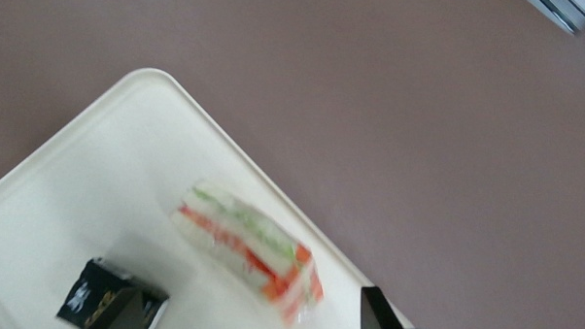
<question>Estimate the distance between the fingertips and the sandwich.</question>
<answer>Estimated at 10.2 cm.</answer>
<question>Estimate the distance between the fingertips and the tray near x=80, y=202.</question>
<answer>Estimated at 25.9 cm.</answer>
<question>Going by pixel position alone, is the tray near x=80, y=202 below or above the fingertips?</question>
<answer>In the photo, the tray near x=80, y=202 is above the fingertips.</answer>
